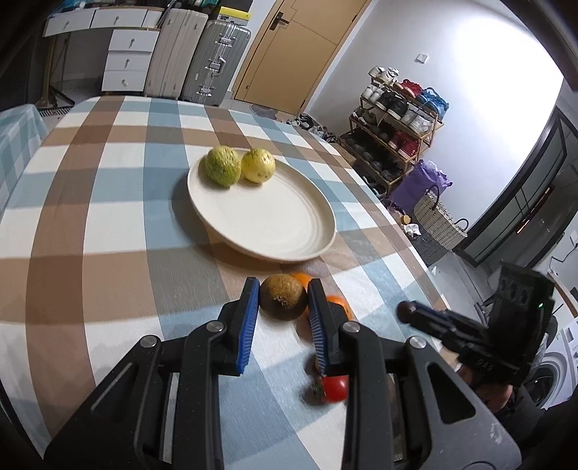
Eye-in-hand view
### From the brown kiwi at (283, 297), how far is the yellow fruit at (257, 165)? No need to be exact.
25 cm

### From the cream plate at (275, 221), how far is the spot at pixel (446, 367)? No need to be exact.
29 cm

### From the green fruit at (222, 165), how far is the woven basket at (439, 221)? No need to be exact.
129 cm

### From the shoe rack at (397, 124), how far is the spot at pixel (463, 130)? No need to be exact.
64 cm

